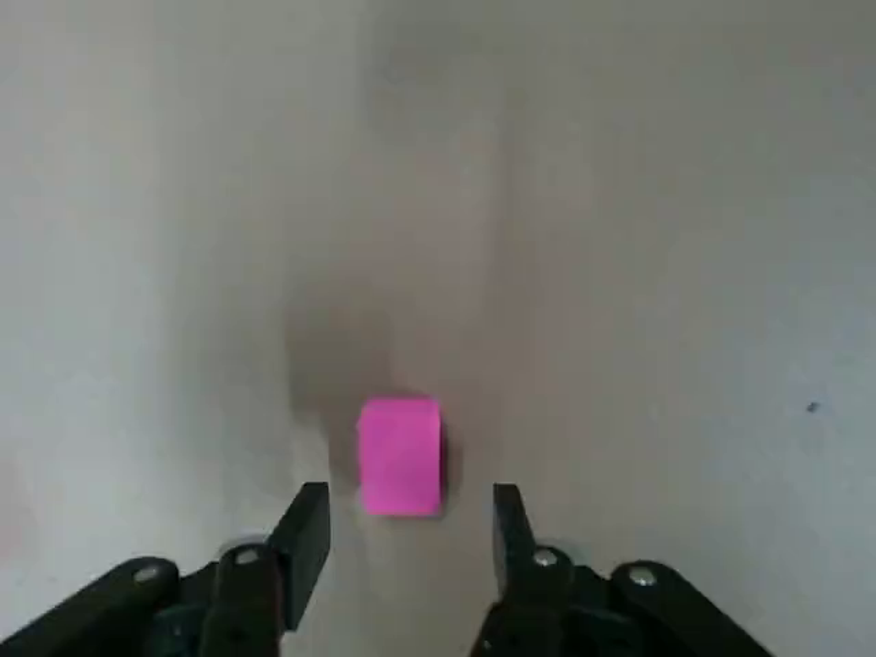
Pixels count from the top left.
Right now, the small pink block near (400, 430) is 23 mm from the gripper tips.
